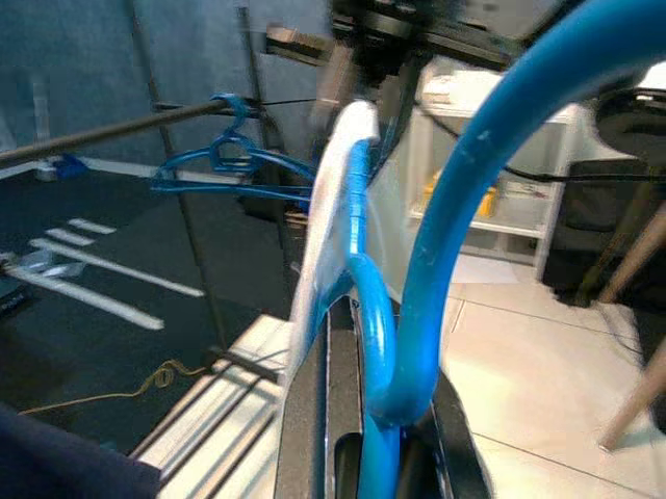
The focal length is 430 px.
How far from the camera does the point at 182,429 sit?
1088 millimetres

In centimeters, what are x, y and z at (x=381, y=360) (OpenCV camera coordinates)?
(0.7, 1.7, 6.5)

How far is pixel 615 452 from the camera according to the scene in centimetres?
99.8

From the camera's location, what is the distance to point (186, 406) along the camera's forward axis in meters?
1.154

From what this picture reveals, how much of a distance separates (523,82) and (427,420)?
0.167 feet

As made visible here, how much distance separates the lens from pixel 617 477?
951mm

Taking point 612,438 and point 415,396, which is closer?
point 415,396

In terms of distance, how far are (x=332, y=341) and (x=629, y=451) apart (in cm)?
124.1

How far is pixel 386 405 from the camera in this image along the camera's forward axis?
61 millimetres

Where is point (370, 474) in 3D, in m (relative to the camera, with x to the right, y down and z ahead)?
(0.005, 0.033, 0.061)

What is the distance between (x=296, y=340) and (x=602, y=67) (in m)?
0.090

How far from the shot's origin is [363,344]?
70mm

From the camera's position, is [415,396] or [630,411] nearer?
[415,396]

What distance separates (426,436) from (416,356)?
1.4 cm

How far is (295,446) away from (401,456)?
0.052 ft

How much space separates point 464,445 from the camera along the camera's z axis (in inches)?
2.53

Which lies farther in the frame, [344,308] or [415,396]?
[344,308]

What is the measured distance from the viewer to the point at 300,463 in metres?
0.061

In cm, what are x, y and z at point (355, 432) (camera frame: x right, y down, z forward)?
(0.3, 2.8, 6.4)

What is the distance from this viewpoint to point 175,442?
105.9cm

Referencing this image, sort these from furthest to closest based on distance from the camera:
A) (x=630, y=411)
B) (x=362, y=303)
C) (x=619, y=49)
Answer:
(x=630, y=411) → (x=362, y=303) → (x=619, y=49)

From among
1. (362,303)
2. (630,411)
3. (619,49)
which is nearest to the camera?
(619,49)
